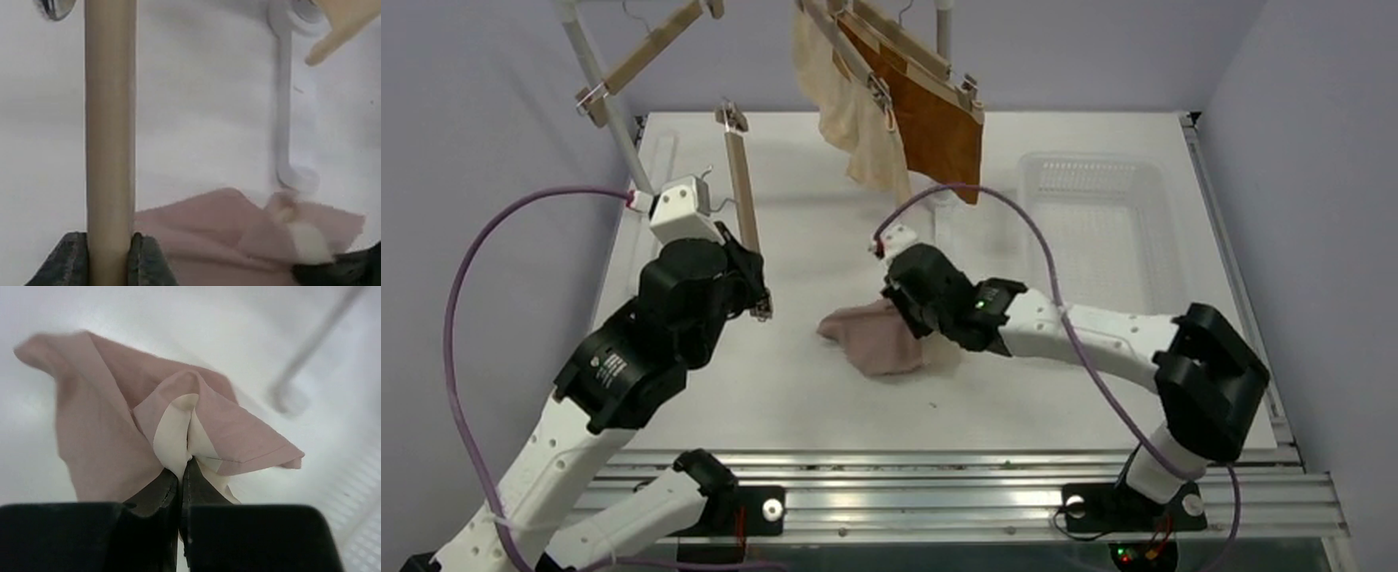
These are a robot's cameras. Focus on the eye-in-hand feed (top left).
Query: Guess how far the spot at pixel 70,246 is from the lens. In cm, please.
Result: That's 12.9 cm.
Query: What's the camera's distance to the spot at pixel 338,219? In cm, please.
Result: The camera is 52.4 cm from the spot at pixel 338,219.
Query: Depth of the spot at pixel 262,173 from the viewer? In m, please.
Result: I'd estimate 0.534 m.
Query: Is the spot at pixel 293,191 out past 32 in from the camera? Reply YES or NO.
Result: NO
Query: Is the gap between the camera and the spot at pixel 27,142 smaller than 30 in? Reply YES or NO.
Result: YES
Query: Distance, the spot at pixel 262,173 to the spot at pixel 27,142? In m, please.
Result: ~0.212 m
